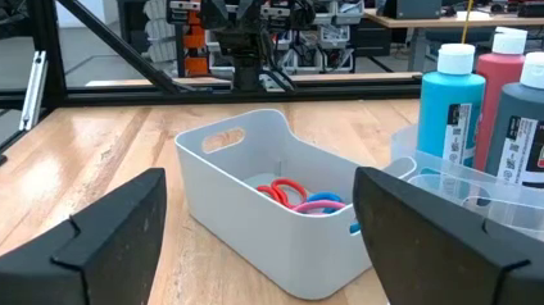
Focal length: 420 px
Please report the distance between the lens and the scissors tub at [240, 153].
Around 0.469 metres.
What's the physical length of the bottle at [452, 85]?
Around 0.098 metres.
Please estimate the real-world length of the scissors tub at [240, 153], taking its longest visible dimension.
Around 0.205 metres.
